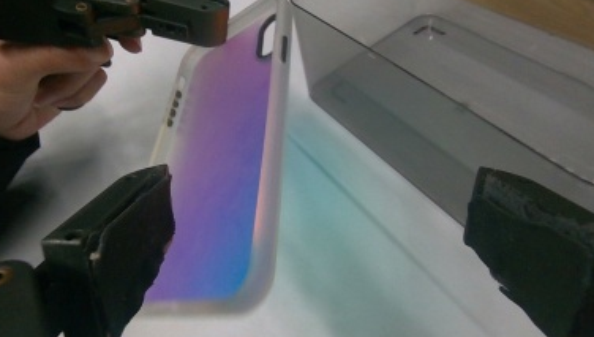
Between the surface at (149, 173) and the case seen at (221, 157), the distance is 5.6 cm.
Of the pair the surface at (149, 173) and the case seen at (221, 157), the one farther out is the case seen at (221, 157).
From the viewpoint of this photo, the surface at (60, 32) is 15.8 cm away.
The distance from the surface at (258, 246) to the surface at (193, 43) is 12.9 cm.
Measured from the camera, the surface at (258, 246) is 9.9 cm away.
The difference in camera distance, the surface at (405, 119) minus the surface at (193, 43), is 2.9 cm.
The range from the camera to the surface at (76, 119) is 36.0 cm.
